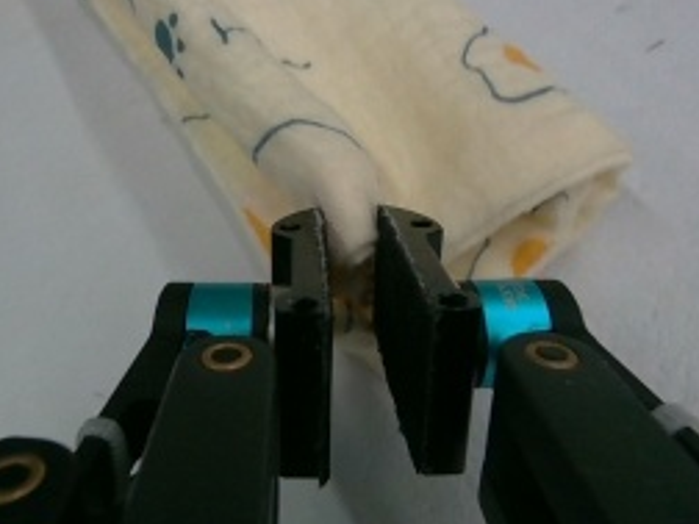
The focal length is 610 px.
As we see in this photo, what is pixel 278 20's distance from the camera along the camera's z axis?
0.514ft

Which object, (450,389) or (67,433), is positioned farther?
(67,433)

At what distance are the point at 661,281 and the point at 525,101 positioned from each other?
0.135ft

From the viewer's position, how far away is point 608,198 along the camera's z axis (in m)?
0.113

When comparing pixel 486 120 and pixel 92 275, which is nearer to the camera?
pixel 486 120

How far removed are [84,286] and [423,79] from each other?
91 mm

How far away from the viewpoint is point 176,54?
0.506ft

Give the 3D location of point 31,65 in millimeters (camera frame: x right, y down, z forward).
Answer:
(-105, -65, 187)

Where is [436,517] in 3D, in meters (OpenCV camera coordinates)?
(0.014, 0.042, 0.103)

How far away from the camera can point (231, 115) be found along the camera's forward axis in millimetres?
132

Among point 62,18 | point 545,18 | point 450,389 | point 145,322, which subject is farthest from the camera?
point 62,18

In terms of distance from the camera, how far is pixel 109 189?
0.501ft

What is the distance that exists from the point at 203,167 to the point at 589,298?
0.304 feet

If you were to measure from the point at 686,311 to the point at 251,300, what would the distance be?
7.9 centimetres

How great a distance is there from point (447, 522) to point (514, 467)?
3.9 centimetres

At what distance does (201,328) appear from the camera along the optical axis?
3.12 inches

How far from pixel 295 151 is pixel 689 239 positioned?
0.076 m

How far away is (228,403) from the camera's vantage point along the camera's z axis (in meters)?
0.060

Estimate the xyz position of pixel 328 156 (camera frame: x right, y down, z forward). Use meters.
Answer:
(-0.004, -0.019, 0.109)

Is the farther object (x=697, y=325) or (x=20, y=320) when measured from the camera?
(x=20, y=320)

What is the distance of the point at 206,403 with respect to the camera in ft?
0.196

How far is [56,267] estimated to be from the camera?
0.143m

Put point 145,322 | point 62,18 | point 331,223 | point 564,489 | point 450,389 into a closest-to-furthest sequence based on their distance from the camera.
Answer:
point 564,489 → point 450,389 → point 331,223 → point 145,322 → point 62,18
